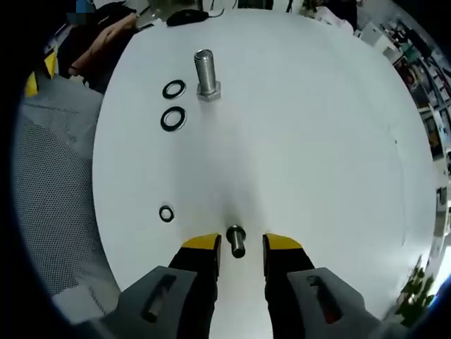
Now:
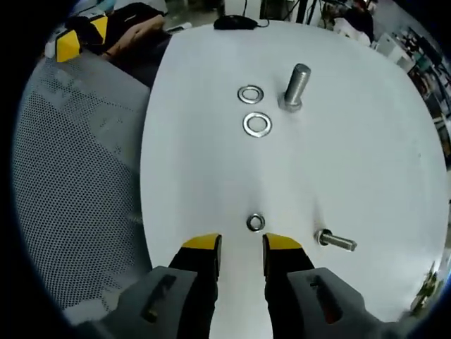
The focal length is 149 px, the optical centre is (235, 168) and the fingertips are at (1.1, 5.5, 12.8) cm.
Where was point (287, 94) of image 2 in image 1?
[202, 82]
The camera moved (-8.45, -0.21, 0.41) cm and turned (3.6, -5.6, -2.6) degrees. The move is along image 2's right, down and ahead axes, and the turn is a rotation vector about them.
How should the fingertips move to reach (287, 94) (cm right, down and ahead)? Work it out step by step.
Match in image 1: (202, 82)
Lens distortion: too large to triangulate
Depth ≈ 15.9 cm
Right of the camera ≈ 6.4 cm
Down from the camera ≈ -9.2 cm
From the fingertips = (right, down, depth) − fingertips = (6.4, -9.2, 15.9) − (1.1, 5.5, 12.8) = (5.3, -14.7, 3.1) cm
Would closing now pinch that exact spot? no
